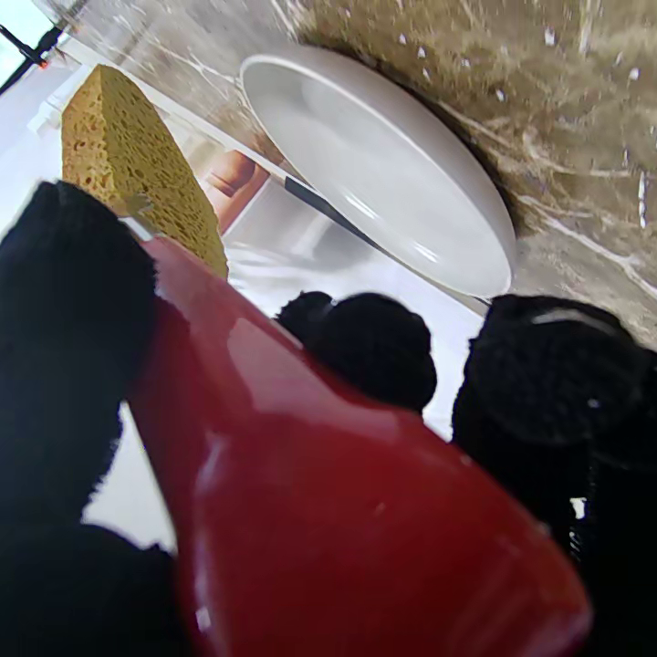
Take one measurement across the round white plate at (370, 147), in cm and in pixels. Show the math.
Physical size ≈ 21.1 cm
Edges: (267, 53), (511, 277)
Size in the image = √((511 - 267)² + (277 - 53)²) = 331 px
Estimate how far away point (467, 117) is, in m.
0.274
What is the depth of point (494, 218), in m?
0.302
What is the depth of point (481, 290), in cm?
40.7
